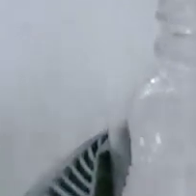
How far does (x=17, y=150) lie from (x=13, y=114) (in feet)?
0.065

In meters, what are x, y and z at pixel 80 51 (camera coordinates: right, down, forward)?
(-0.010, -0.025, 0.242)

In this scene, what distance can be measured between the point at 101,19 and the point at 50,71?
0.040 metres

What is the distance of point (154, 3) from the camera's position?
0.235m

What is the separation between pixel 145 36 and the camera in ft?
0.764

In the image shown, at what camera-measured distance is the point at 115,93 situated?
9.12 inches

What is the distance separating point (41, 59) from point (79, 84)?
0.028m

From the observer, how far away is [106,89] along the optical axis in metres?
0.234

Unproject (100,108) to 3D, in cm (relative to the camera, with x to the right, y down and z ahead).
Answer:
(0.1, 0.6, 23.3)

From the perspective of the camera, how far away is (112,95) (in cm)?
23.2

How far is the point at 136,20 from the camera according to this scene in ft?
0.775

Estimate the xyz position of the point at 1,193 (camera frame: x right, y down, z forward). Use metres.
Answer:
(-0.048, 0.048, 0.242)

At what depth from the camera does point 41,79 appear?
0.246m

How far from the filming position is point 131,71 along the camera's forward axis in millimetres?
231

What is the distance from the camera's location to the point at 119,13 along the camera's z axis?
9.44 inches
